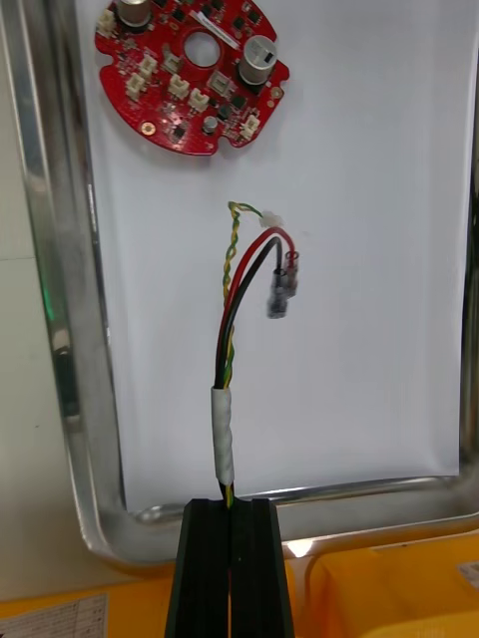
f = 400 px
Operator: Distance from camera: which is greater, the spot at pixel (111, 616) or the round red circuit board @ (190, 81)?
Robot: spot at pixel (111, 616)
